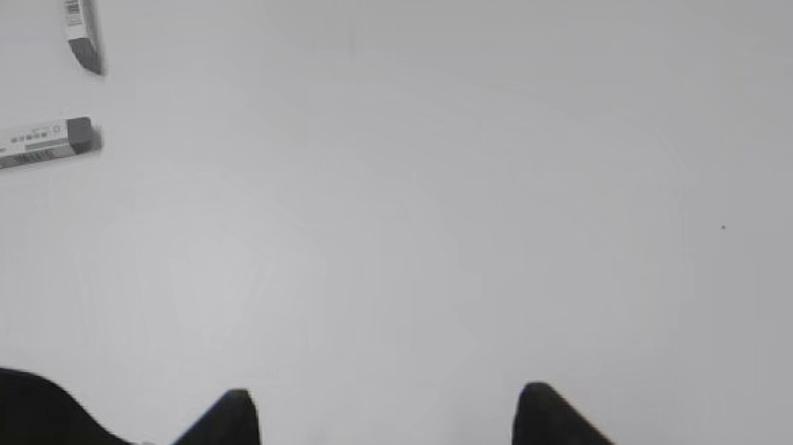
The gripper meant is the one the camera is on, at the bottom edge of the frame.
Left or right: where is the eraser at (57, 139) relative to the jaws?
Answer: left
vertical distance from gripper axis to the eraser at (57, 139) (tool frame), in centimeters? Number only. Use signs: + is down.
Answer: -0.7
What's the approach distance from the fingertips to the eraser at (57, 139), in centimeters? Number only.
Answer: 24.0
